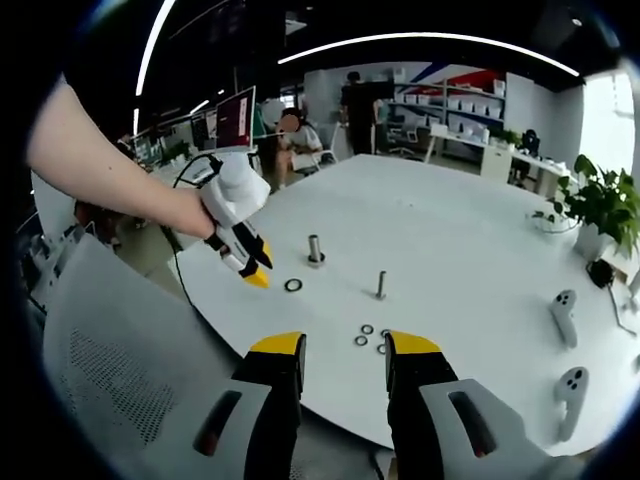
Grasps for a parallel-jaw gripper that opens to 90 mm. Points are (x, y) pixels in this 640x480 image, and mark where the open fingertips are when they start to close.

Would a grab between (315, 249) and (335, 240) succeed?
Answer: No

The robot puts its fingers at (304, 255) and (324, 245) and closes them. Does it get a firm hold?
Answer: Yes

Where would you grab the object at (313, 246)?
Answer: [[301, 247], [330, 253]]

